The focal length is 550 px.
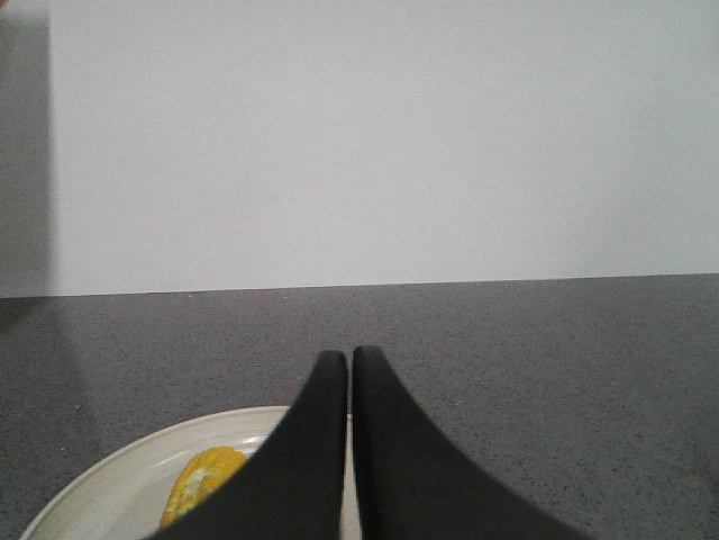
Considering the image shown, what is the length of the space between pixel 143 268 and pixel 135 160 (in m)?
0.125

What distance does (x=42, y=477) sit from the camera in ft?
1.071

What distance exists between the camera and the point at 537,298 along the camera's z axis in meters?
0.603

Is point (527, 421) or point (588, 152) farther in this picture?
point (588, 152)

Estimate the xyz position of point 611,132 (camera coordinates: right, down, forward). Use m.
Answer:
(0.299, -0.131, 0.626)

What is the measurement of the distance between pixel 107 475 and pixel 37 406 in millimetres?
148

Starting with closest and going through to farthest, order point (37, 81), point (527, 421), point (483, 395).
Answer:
point (527, 421)
point (483, 395)
point (37, 81)

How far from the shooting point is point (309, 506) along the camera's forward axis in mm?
63

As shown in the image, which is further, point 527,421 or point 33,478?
point 527,421

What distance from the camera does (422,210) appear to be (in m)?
0.643

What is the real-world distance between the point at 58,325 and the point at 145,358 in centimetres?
13.2

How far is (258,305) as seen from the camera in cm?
59.3

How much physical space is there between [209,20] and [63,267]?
0.325m

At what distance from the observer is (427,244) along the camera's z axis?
65.3 cm

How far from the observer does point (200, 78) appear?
59.7 centimetres

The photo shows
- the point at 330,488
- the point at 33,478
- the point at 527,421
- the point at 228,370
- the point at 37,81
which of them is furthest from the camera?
the point at 37,81

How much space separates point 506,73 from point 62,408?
20.76 inches

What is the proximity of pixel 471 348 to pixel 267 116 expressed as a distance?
0.327 metres

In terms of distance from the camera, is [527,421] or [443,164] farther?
[443,164]

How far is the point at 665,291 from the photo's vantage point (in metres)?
0.616

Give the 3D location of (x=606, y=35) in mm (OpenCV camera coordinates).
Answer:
(281, -230, 600)

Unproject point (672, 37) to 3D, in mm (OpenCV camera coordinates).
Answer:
(354, -229, 603)

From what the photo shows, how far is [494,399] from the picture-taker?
40.3 centimetres
